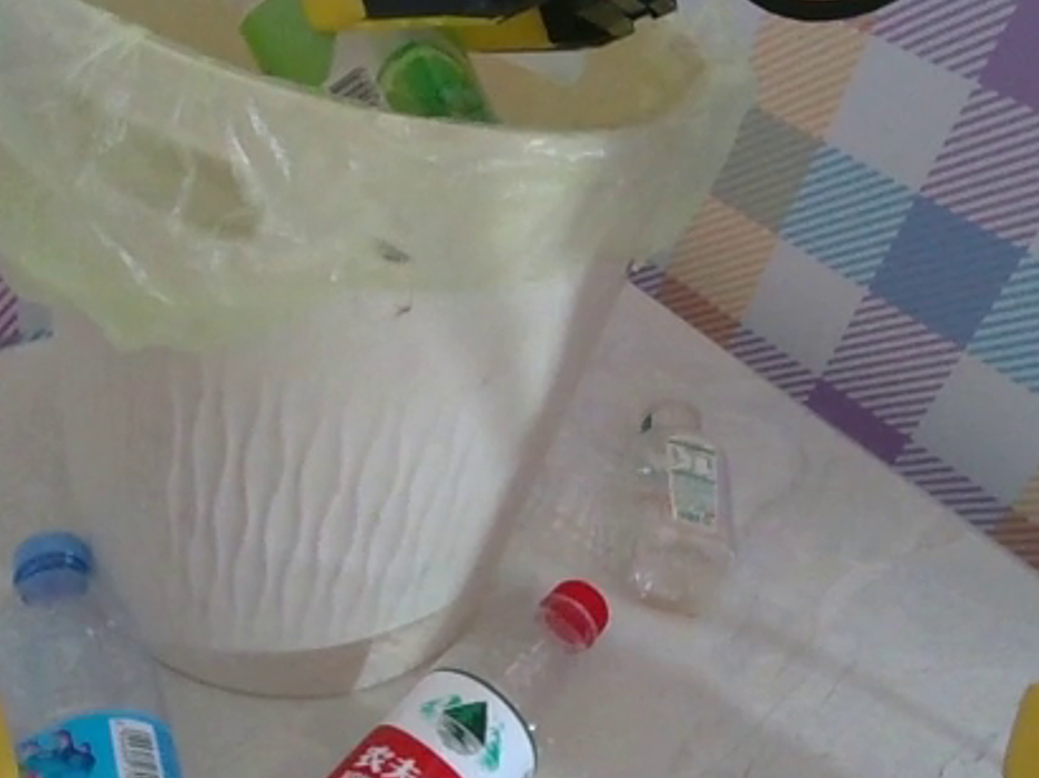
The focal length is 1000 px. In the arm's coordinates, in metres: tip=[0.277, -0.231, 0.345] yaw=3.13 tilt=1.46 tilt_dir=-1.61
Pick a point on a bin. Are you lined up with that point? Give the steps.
Bin: at (330, 310)
Where the gripper would land if lowered straight down: below the picture
Gap right in the picture ≈ -0.033 m
Gap up in the picture ≈ 0.211 m
Picture right, in the arm's axes = (cos(yaw), sin(yaw)) = (cos(3.13), sin(3.13)) = (-1.000, 0.012)
Picture up, in the arm's axes = (-sin(yaw), cos(yaw)) = (-0.012, -1.000)
Move = gap right * picture right + gap up * picture up = -0.033 * (-1.000, 0.012) + 0.211 * (-0.012, -1.000) = (0.030, -0.211) m
Goal = tip + move = (0.277, -0.231) + (0.030, -0.211) = (0.307, -0.442) m
Length of the move = sqrt(0.030^2 + (-0.211)^2) = 0.213 m
Lined up (within 0.02 m)? 0.213 >= 0.02, so no
